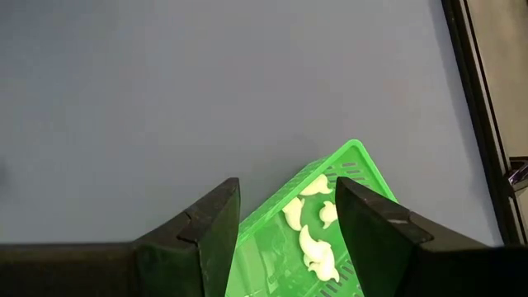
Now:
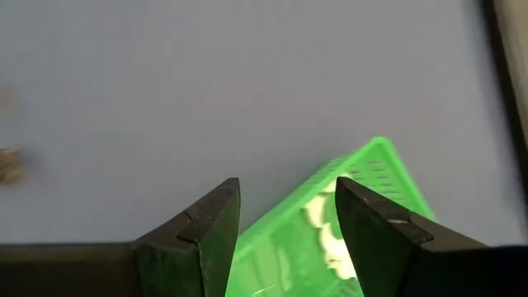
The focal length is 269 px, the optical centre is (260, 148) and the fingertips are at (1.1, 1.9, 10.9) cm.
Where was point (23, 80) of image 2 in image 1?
out of view
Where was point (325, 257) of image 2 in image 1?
[305, 259]
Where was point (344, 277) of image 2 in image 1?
[323, 279]
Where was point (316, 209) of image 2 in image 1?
[294, 212]
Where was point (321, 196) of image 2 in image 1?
[298, 199]
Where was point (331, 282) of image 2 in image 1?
[312, 284]
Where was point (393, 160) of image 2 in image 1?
[367, 162]
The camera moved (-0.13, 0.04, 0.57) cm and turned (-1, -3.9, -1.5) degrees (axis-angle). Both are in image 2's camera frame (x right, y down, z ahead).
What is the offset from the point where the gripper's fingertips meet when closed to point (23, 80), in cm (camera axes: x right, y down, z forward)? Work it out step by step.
In image 1: out of view, so can't triangulate
Depth ≈ 17.3 cm
Right of the camera ≈ -15.5 cm
Down from the camera ≈ -4.4 cm
Offset = (right, down, depth) - fingertips = (-15.5, -4.4, 17.3) - (1.1, 1.9, 10.9) = (-16.6, -6.3, 6.4) cm
If I closed now, would that point be between the fingertips? no
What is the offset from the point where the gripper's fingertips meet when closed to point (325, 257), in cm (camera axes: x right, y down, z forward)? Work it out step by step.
In image 1: (305, 259)
Lens distortion: small
Without the rotation = (305, 259) rotated by (1, 3.9, 1.5) degrees = (321, 256)
Shift in x = 321 - 325 = -4 px, too small to triangulate
Depth ≈ 22.2 cm
Right of the camera = (x - centre x) × depth / focal length = (325 - 260) × 22.2 / 269 = 5.4 cm
Down from the camera = (y - centre y) × depth / focal length = (257 - 148) × 22.2 / 269 = 9.0 cm
Offset = (right, down, depth) - fingertips = (5.4, 9.0, 22.2) - (1.1, 1.9, 10.9) = (4.3, 7.1, 11.3) cm
If I closed now, would that point be between the fingertips? no
